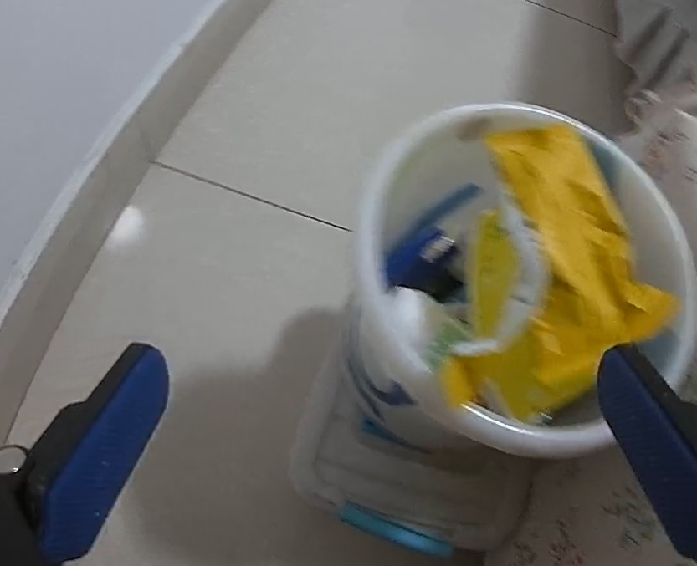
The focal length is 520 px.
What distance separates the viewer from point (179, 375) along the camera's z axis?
491 mm

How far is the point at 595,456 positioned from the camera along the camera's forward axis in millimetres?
278

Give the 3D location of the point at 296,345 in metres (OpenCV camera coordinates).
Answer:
(-0.052, 0.064, 0.518)

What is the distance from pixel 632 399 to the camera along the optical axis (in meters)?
0.086

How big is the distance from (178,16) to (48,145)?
23.1 cm

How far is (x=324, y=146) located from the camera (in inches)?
24.40

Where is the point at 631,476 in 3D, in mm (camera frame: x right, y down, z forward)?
(146, 109, 232)

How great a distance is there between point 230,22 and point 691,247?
0.625 metres

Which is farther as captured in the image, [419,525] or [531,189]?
[419,525]

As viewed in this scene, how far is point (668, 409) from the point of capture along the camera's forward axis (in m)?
0.076

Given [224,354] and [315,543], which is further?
[224,354]

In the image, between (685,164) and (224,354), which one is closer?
(685,164)

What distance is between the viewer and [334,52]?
690mm

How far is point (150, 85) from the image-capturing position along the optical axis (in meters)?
0.515

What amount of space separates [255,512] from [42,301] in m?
0.287

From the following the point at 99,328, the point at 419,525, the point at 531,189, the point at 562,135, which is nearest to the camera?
the point at 531,189

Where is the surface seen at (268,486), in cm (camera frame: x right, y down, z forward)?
(-7.7, 19.4, 45.9)

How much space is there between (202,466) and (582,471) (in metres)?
0.336

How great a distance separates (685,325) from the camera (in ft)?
0.726

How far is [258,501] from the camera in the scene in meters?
0.452

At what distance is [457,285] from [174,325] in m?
0.317

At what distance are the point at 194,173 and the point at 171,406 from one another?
10.74 inches

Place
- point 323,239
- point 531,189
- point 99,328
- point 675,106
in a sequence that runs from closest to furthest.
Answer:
point 531,189 → point 675,106 → point 99,328 → point 323,239
